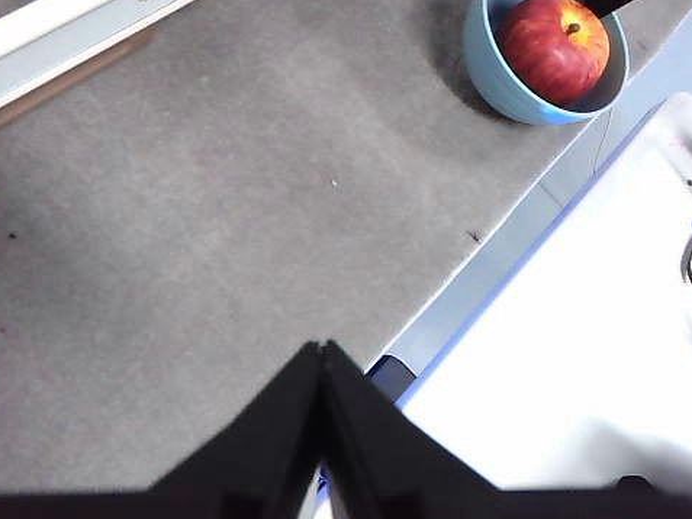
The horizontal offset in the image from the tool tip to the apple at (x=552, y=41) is 14.8cm to the right.
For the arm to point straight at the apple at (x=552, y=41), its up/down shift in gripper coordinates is 3.7cm up.
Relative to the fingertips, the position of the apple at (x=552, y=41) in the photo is higher.
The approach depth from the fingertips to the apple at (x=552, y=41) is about 32.3cm.
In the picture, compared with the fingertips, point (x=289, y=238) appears higher.
